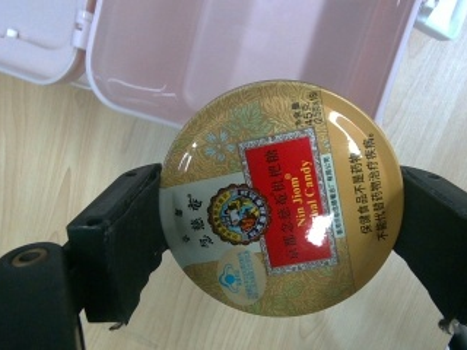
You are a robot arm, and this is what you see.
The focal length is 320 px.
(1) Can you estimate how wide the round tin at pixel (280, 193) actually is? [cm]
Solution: Roughly 6.8cm.
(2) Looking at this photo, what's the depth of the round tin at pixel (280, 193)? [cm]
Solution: Roughly 8.7cm.
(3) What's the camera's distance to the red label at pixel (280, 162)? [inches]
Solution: Roughly 3.4in.
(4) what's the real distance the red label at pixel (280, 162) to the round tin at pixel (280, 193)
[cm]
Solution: Roughly 0.8cm.
